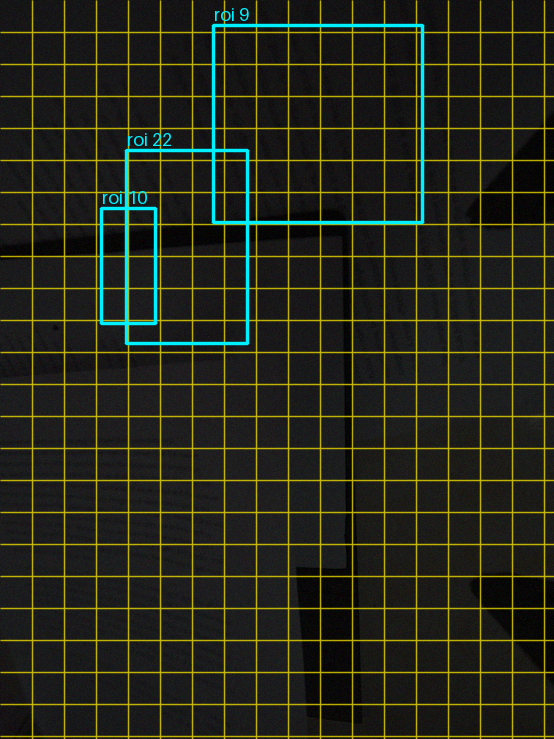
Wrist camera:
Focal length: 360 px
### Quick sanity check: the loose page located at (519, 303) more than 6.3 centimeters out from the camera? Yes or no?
Yes

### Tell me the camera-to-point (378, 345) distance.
Approx. 16.5 centimeters

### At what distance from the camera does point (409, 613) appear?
Approx. 24.7 centimeters

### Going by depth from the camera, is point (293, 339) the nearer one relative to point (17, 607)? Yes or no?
Yes

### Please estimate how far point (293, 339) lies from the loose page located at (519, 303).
Approx. 9.0 centimeters

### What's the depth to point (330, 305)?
Approx. 16.0 centimeters

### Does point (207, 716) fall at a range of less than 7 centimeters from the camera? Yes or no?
No

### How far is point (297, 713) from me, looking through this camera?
Approx. 14.1 centimeters

